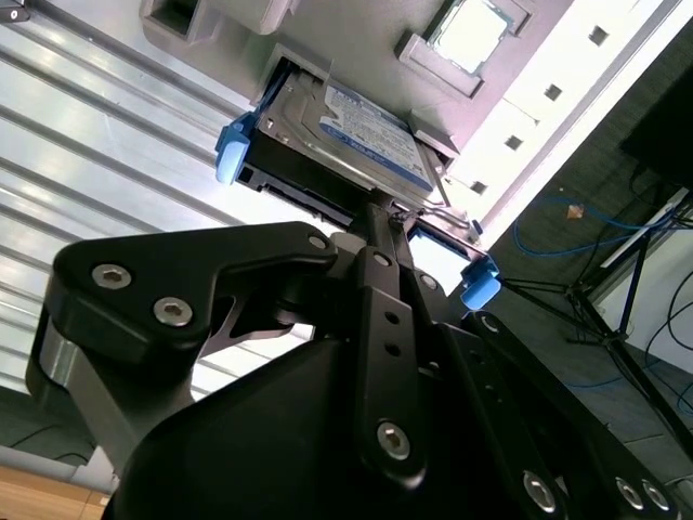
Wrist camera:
- need distance the disk at (349, 132) to the spot at pixel (157, 17)
Answer in centimetres. Format: JSON
- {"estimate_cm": 12.9}
- i need the depth for the disk at (349, 132)
Answer in centimetres. Format: JSON
- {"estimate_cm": 18.9}
- What's the camera depth reading for the spot at pixel (610, 177)? Answer in centimetres. Format: JSON
- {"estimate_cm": 114.9}
- For the spot at pixel (640, 362) and the spot at pixel (145, 293), whose distance to the camera is larger? Format: JSON
- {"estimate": "spot at pixel (640, 362)"}
